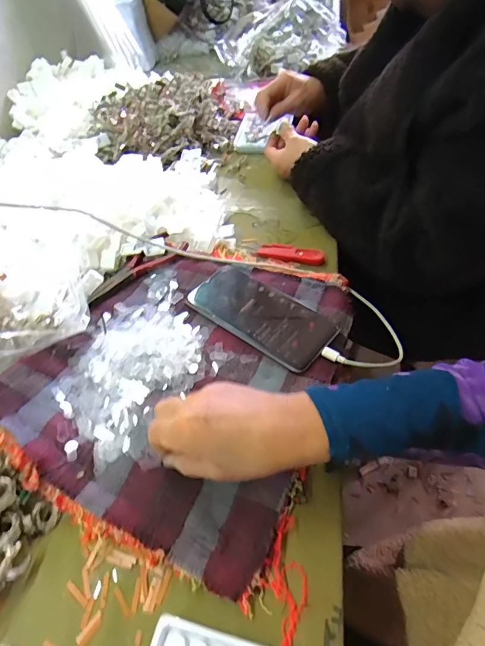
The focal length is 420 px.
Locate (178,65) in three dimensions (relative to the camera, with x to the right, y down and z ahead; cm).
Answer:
(-18.3, -74.0, 119.3)

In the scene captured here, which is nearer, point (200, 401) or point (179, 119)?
point (200, 401)

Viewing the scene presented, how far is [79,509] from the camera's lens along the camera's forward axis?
1.085 feet

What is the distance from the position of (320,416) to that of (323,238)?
32.1 cm

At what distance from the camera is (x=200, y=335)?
0.437 m

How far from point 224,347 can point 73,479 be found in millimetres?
178

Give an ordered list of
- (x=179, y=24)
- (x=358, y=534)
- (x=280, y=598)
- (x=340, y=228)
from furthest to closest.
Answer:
(x=179, y=24)
(x=358, y=534)
(x=340, y=228)
(x=280, y=598)

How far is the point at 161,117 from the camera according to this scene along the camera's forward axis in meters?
0.724

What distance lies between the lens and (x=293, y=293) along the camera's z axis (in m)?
0.469

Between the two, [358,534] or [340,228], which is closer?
[340,228]

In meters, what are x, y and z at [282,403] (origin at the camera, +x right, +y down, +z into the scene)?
(0.029, 0.060, 0.309)

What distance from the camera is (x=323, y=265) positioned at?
1.735 ft

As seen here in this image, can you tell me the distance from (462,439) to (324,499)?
0.117 m

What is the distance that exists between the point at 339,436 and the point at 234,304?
0.207m

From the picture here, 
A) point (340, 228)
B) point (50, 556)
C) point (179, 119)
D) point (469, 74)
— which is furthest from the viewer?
point (179, 119)

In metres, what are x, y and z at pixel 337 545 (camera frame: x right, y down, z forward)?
(0.072, 0.168, 0.315)

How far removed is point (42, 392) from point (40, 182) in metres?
0.406

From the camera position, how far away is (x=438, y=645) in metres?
0.341

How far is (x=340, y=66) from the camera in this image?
2.283 ft

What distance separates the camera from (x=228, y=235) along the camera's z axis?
0.555 m

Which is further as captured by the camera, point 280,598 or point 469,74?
point 469,74

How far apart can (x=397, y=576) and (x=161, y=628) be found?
22.4 centimetres

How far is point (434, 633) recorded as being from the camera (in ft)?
1.141
